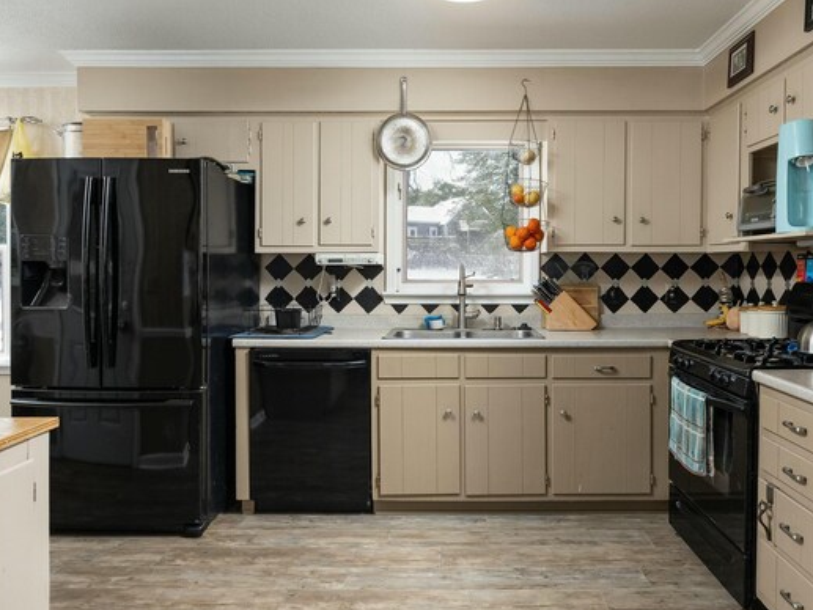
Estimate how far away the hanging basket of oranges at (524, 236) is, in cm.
334.6
